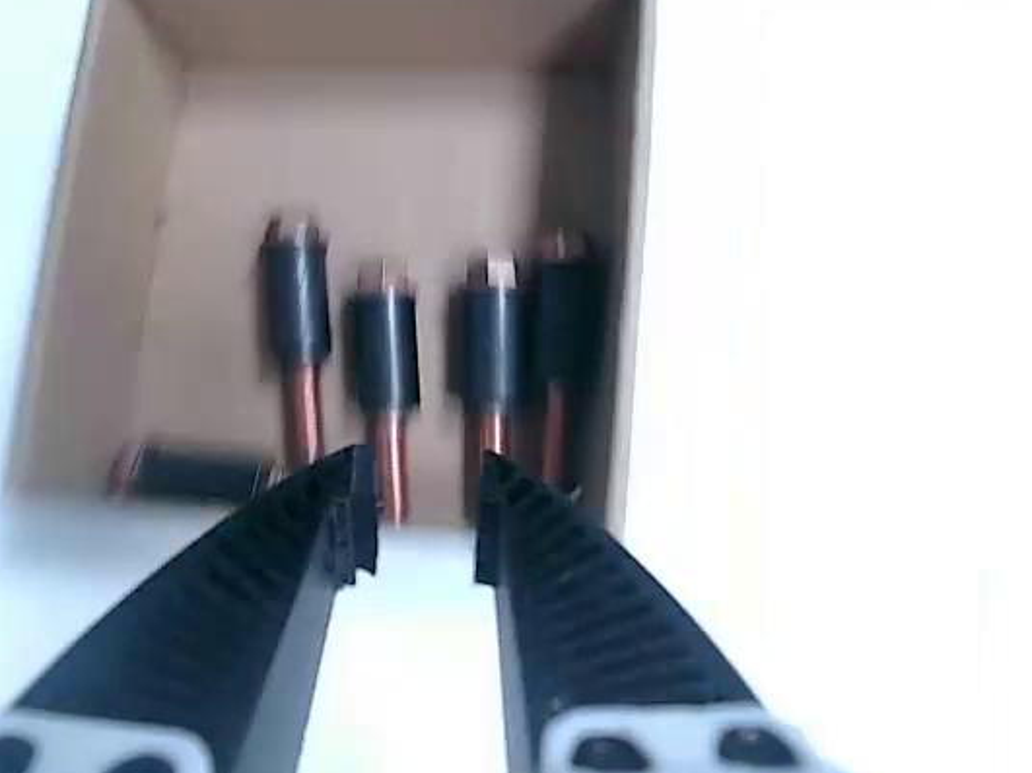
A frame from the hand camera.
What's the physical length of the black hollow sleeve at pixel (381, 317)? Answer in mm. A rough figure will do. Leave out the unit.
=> 34
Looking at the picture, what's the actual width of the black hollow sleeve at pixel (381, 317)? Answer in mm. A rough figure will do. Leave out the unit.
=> 19
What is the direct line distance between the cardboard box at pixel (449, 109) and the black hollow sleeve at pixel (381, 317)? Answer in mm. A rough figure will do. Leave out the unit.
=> 80
